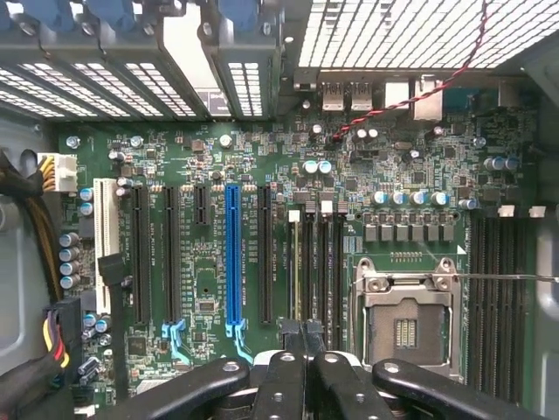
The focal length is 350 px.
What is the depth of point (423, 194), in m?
0.223
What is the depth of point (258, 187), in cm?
21.9
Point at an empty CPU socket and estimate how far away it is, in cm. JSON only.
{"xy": [406, 327], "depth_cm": 23.2}
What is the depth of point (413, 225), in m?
0.229
